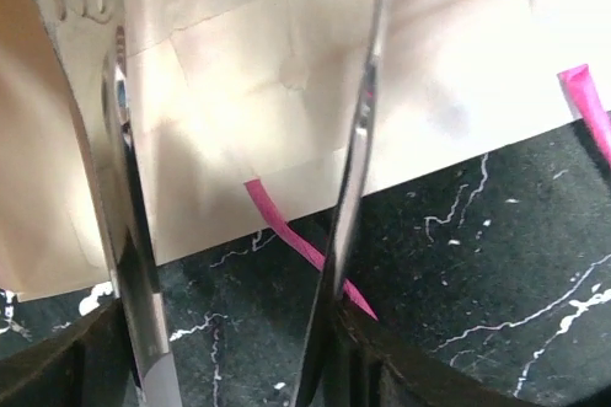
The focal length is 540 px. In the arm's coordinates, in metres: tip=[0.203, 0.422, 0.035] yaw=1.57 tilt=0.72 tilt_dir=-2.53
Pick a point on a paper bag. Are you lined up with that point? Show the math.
Paper bag: pixel (267, 17)
Going straight down, the gripper lands at: (250, 286)
Gap right in the image ≈ 0.007 m
Gap up in the image ≈ 0.075 m
Image right, in the arm's axes = (cos(yaw), sin(yaw)) = (cos(1.57), sin(1.57)) = (0.001, 1.000)
Image up, in the arm's axes = (-sin(yaw), cos(yaw)) = (-1.000, 0.001)
Move = gap right * image right + gap up * image up = 0.007 * (0.001, 1.000) + 0.075 * (-1.000, 0.001) = (-0.075, 0.007) m
New position = tip + move = (0.203, 0.422) + (-0.075, 0.007) = (0.128, 0.429) m
Length of the move = sqrt((-0.075)^2 + 0.007^2) = 0.075 m
Lined up (within 0.02 m)? 0.075 >= 0.02, so no
